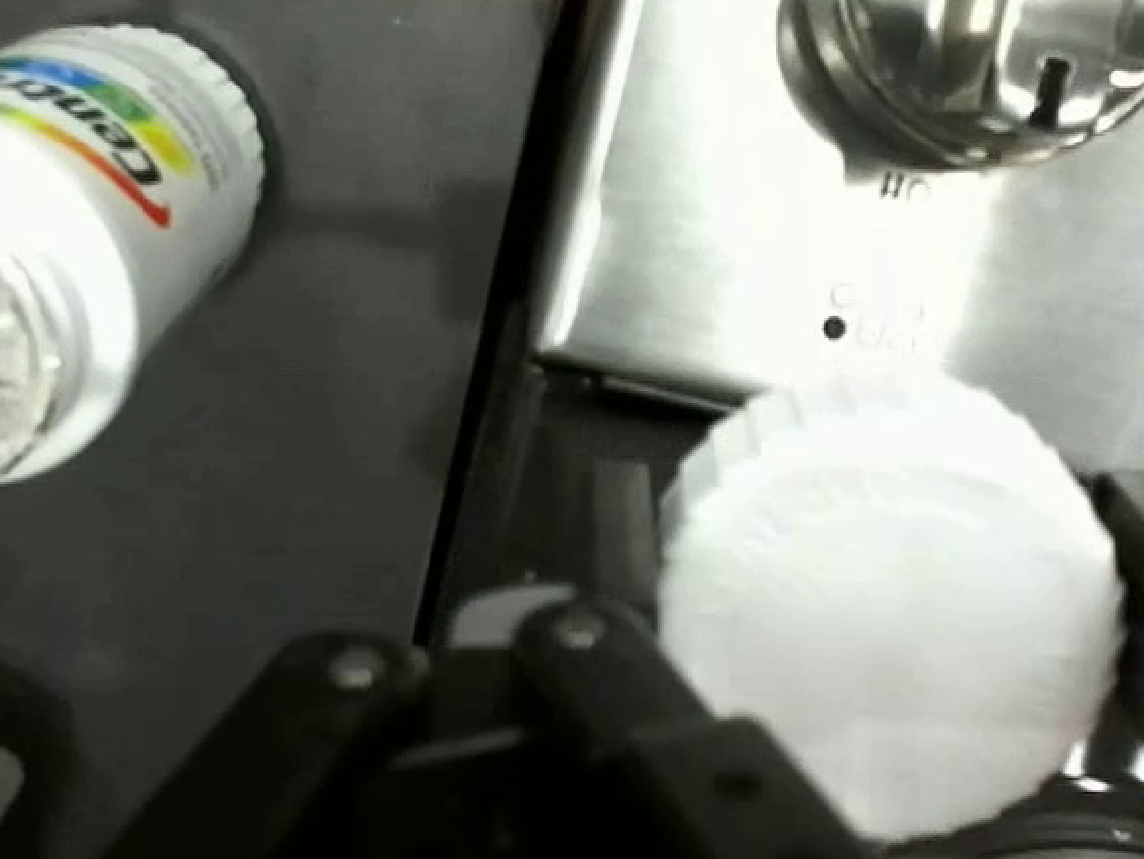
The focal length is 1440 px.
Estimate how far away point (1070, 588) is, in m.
0.159
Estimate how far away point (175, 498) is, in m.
0.304
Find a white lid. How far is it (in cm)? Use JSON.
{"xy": [895, 592], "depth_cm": 16.1}
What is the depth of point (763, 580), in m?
0.162
